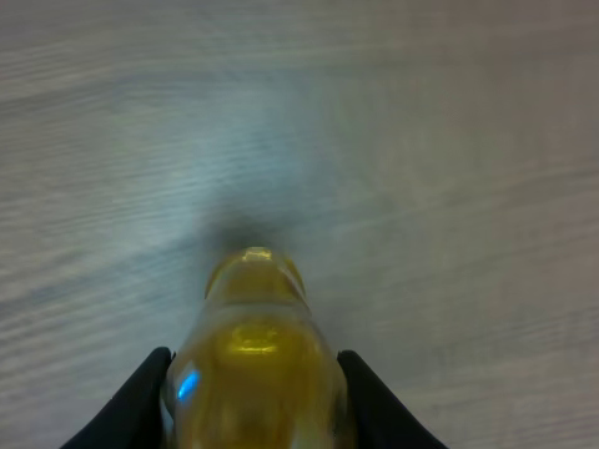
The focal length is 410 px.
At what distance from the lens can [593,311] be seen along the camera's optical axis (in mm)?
278

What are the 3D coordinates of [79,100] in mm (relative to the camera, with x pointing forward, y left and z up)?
(229, 131, 74)

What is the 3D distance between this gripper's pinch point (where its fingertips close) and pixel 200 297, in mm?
155

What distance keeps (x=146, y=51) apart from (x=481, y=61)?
209 mm

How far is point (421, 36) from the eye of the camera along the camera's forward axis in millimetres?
259

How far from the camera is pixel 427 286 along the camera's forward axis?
0.261m

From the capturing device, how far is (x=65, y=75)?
0.228m

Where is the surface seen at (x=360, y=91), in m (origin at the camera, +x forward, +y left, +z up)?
(0.254, -0.037, 0.082)

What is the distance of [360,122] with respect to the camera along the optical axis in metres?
0.254

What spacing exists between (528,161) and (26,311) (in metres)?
0.324

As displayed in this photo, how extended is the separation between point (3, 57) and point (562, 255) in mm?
367

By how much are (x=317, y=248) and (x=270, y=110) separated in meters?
0.089

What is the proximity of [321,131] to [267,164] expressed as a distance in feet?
0.127

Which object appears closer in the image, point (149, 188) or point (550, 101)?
point (149, 188)

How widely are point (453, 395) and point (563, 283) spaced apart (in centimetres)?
10.2

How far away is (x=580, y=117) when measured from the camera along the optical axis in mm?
275

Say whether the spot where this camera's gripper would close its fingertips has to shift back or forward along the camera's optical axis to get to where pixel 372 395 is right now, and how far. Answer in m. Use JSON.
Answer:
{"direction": "back", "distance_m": 0.021}

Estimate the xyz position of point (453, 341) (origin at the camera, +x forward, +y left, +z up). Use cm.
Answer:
(26.4, -9.7, -7.4)

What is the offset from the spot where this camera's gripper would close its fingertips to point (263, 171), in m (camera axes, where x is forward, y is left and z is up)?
(0.151, 0.014, 0.067)

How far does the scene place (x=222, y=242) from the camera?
0.242 metres

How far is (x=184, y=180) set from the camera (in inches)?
9.38

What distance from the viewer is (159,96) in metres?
0.236

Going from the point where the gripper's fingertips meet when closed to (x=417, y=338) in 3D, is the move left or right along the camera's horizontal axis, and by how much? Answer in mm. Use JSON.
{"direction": "right", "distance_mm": 81}
